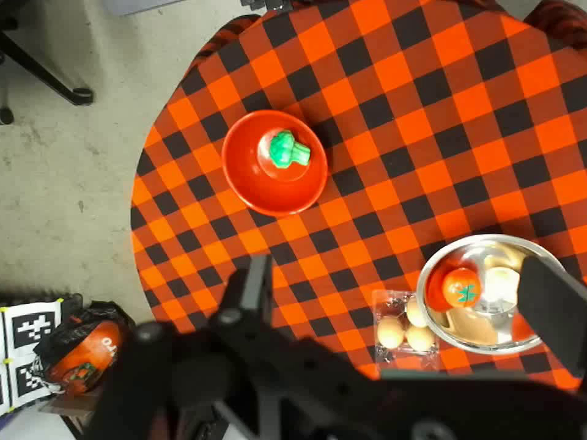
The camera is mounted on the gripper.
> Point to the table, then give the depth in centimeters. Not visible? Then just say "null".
(x=381, y=153), 66 cm
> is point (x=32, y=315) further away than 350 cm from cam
No
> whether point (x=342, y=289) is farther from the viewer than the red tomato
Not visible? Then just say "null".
Yes
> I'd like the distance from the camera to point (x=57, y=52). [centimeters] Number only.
162
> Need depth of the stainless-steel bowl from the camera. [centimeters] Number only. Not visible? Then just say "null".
67
